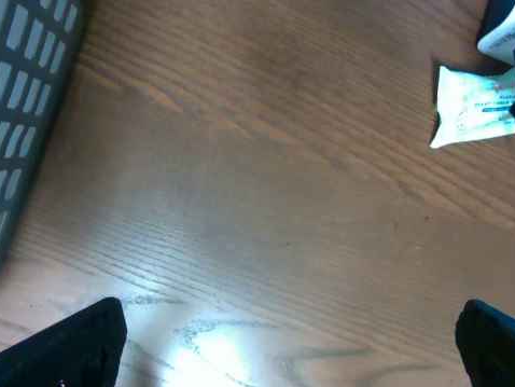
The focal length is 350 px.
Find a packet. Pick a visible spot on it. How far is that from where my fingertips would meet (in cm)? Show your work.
Where the fingertips would meet: at (285, 318), depth ≈ 9.5 cm
Packet: at (476, 97), depth ≈ 39.5 cm
Forward = object depth - fingertip depth = 39.5 - 9.5 = 30.0 cm
Right of the fingertips ≈ 21.5 cm
Down from the fingertips ≈ -14.4 cm
Straight-line distance = √(forward² + right² + down²) = √(30.0² + 21.5² + (-14.4)²) = 39.6 cm
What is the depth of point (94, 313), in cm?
8.6
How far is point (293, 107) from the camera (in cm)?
36.9
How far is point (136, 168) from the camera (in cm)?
34.5
